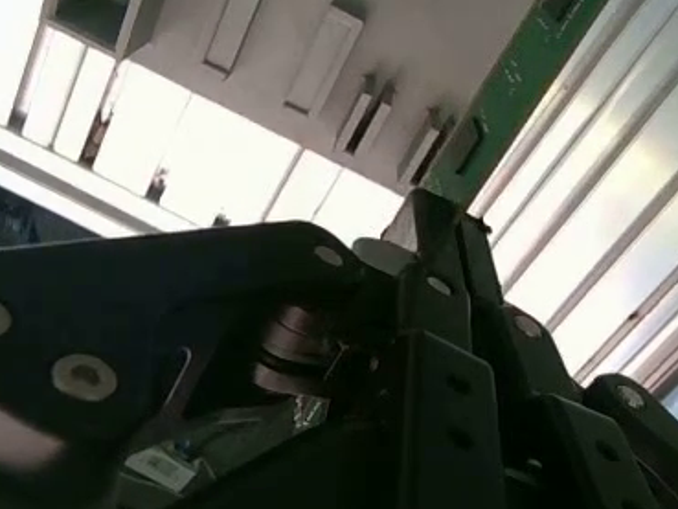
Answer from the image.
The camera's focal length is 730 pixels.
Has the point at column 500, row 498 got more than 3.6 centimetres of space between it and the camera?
Yes.
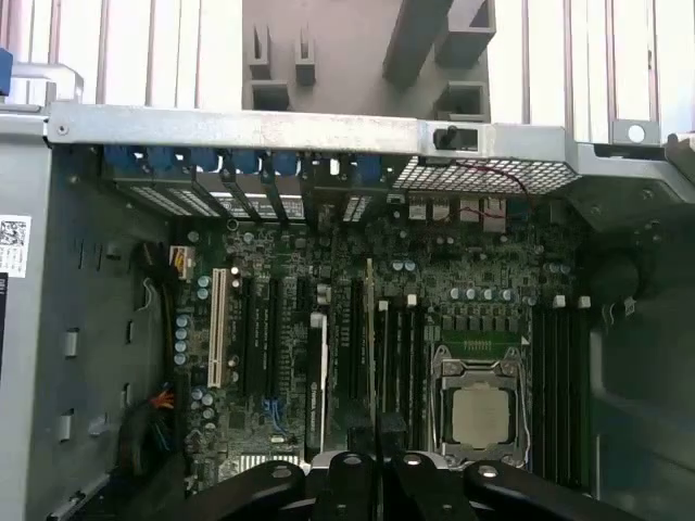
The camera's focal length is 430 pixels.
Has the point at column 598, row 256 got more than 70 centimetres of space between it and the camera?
No.
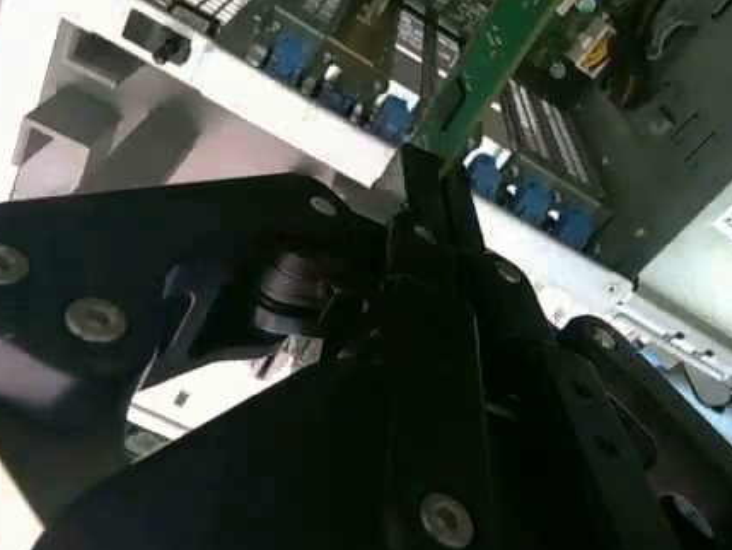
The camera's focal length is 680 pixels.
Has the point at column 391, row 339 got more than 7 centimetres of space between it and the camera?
Yes.
